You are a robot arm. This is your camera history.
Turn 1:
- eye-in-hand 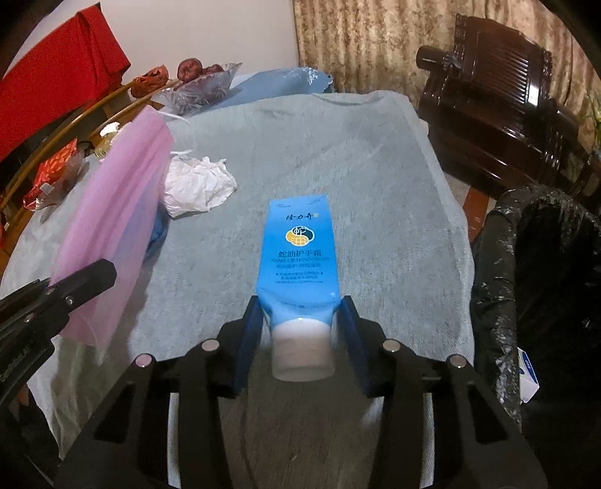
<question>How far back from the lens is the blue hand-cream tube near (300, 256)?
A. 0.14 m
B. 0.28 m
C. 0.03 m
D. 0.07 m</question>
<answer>A. 0.14 m</answer>
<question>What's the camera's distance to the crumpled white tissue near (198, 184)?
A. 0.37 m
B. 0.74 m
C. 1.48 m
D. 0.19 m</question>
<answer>D. 0.19 m</answer>
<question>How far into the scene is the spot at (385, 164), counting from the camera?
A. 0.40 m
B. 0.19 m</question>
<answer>B. 0.19 m</answer>
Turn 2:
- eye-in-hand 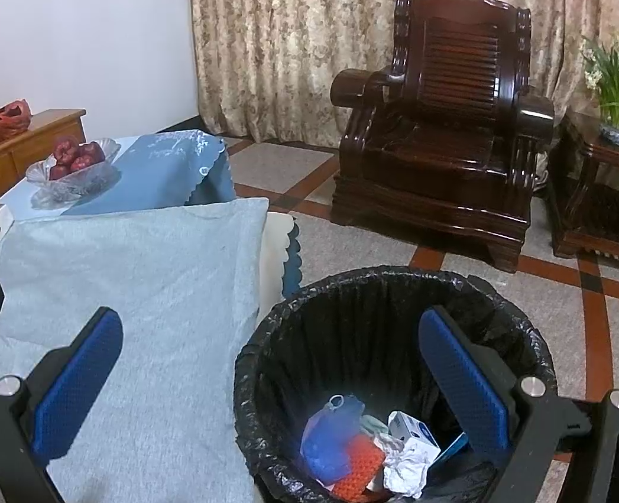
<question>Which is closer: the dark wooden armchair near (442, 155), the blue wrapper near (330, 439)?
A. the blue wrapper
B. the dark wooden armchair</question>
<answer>A. the blue wrapper</answer>
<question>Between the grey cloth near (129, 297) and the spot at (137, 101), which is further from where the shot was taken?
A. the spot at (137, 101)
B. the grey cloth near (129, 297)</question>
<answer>A. the spot at (137, 101)</answer>
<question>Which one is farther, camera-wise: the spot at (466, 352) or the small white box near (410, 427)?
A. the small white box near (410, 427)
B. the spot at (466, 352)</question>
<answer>A. the small white box near (410, 427)</answer>
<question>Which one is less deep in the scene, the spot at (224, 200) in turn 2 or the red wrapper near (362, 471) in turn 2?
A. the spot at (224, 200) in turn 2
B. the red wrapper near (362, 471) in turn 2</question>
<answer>B. the red wrapper near (362, 471) in turn 2</answer>
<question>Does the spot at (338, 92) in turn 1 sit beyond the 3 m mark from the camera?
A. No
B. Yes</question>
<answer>A. No</answer>
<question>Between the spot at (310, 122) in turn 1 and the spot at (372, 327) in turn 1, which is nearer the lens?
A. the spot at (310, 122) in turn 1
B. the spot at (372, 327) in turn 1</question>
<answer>B. the spot at (372, 327) in turn 1</answer>
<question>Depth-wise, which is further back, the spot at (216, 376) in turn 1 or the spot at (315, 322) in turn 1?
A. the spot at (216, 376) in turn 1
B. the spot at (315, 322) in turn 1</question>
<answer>B. the spot at (315, 322) in turn 1</answer>
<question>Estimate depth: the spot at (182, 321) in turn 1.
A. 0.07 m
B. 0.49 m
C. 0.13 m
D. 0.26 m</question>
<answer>C. 0.13 m</answer>
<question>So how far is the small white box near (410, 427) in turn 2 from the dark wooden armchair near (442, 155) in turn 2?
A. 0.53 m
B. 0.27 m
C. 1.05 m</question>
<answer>C. 1.05 m</answer>
